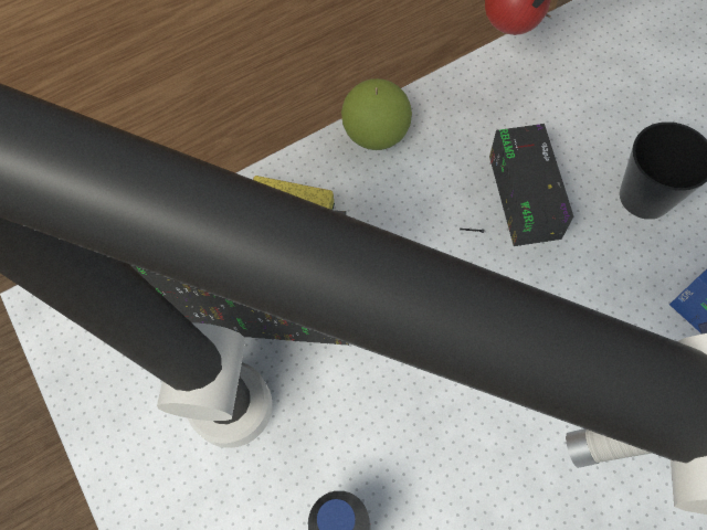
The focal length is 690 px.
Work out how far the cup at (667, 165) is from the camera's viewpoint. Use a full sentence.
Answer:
Relative to the camera, the cup at (667, 165) sits at a depth of 781 millimetres.
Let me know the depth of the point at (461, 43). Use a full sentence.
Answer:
The camera depth at the point at (461, 43) is 1418 millimetres.
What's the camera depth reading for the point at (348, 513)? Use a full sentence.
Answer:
From the lens, the point at (348, 513) is about 547 millimetres away.
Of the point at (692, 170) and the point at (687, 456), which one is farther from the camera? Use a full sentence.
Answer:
Between the point at (692, 170) and the point at (687, 456), the one that lies farther from the camera is the point at (692, 170).
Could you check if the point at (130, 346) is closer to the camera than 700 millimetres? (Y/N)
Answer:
Y
